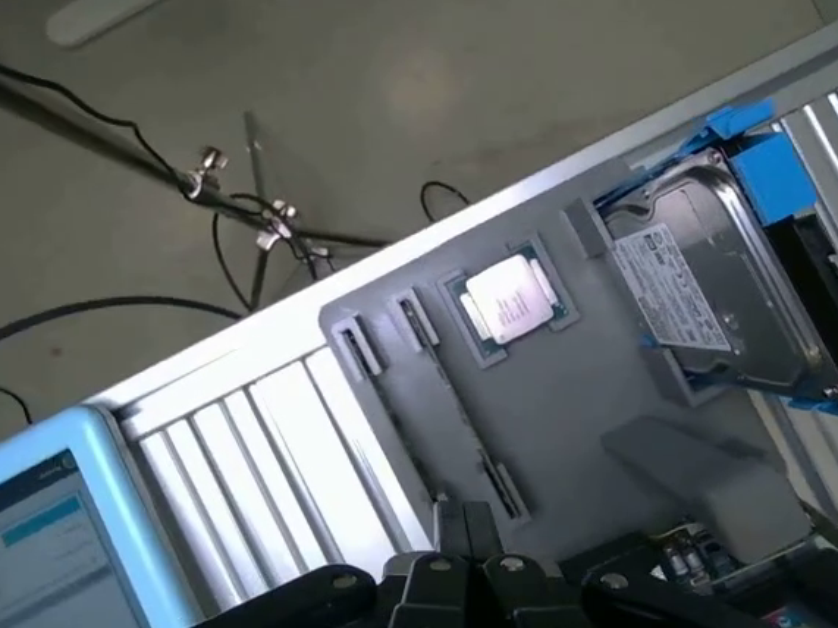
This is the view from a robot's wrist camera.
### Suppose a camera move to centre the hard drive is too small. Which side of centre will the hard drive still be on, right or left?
Right.

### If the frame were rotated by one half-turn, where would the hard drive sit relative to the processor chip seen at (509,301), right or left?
Left.

